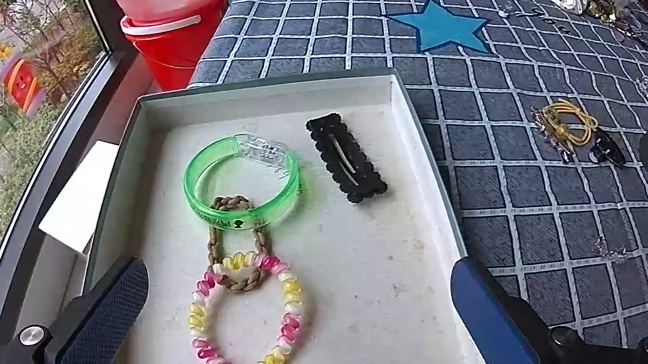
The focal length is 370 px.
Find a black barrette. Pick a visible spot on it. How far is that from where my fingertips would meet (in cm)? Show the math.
Where the fingertips would meet: pixel (298, 248), depth ≈ 13.1 cm
Black barrette: pixel (346, 160), depth ≈ 24.9 cm
Ahead = object depth − fingertip depth = 24.9 − 13.1 = 11.8 cm
Right of the fingertips ≈ 3.2 cm
Down from the fingertips ≈ -2.9 cm
Total distance = √(ahead² + right² + down²) = √(11.8² + 3.2² + (-2.9)²) = 12.6 cm
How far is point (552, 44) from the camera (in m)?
0.344
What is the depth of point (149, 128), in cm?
28.5
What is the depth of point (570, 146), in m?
0.246
